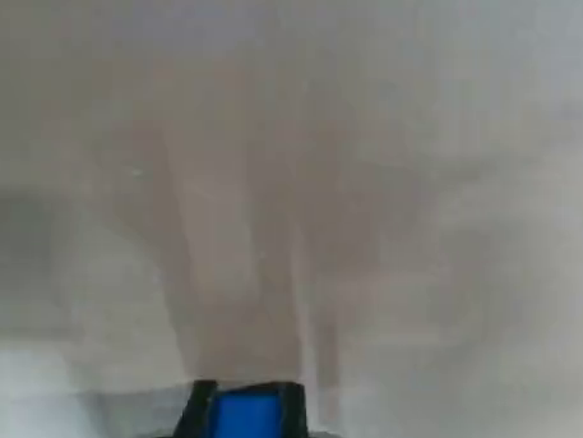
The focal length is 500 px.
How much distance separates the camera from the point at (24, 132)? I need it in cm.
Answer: 11.8 cm
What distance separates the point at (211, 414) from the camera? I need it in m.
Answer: 0.130 m
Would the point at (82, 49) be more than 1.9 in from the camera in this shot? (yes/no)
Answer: yes
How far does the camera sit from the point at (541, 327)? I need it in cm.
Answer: 14.9 cm
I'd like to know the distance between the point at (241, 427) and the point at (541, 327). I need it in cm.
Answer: 9.4 cm
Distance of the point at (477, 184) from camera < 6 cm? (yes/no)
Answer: no
